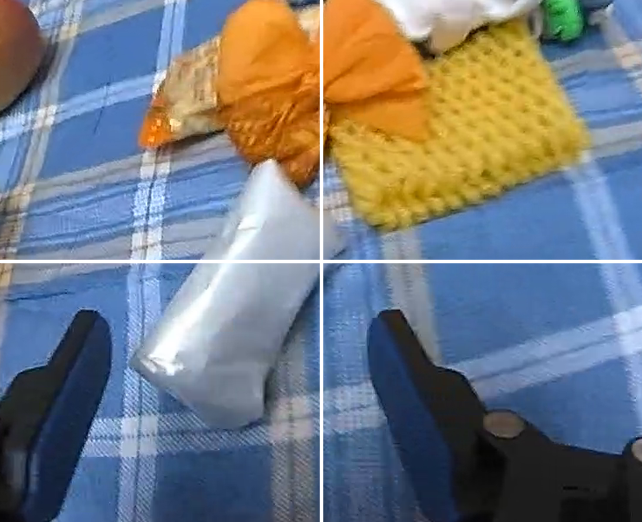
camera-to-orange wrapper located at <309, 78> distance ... 159 millimeters.
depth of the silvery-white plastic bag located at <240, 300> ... 134 millimeters.
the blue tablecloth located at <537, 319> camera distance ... 145 millimeters.
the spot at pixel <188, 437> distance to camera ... 147 millimeters.
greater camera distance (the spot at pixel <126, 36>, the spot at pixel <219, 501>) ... The spot at pixel <126, 36>.
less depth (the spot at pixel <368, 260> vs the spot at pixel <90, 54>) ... The spot at pixel <368, 260>.
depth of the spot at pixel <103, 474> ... 145 millimeters.
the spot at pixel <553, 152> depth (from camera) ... 156 millimeters.
